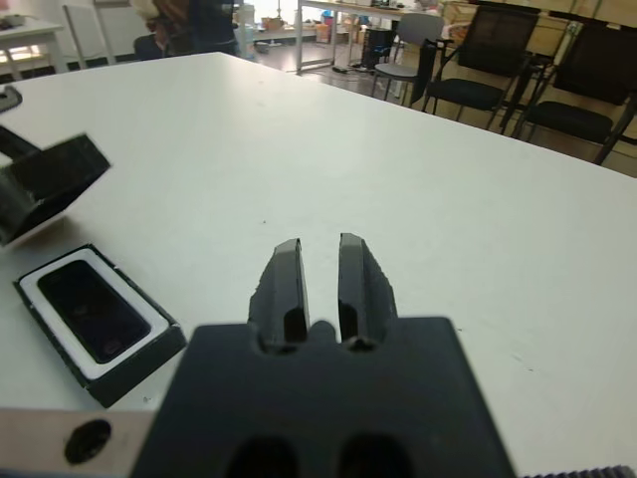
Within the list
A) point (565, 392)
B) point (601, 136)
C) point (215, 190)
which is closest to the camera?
point (565, 392)

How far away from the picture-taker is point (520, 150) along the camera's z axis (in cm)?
51.0

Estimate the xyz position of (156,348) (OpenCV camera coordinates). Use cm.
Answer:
(-9.6, 5.2, 16.5)

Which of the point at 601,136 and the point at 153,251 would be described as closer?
the point at 153,251

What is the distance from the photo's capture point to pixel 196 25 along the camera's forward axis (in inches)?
84.99

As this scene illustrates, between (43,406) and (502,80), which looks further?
(502,80)

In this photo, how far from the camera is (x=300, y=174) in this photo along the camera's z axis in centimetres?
36.6

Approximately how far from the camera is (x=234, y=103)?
57.2 cm

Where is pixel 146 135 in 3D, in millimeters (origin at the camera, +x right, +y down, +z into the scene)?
(-257, -169, 415)

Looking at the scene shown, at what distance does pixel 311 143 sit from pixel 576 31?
2.905 m

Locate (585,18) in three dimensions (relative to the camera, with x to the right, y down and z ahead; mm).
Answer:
(1883, -1736, 2047)

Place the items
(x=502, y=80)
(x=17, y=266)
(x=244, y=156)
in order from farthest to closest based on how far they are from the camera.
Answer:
(x=502, y=80) → (x=244, y=156) → (x=17, y=266)

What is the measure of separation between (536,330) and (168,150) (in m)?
0.441

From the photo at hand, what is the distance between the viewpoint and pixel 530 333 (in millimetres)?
212

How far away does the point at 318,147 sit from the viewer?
1.433ft

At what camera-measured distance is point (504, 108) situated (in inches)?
99.60

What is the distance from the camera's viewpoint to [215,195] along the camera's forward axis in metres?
0.312

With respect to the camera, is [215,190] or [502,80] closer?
[215,190]

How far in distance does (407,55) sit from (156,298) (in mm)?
3480

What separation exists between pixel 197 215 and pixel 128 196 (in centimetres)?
8.1

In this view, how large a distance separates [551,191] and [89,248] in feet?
1.684

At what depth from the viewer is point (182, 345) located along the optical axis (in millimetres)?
180

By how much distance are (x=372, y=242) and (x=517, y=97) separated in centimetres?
288.0
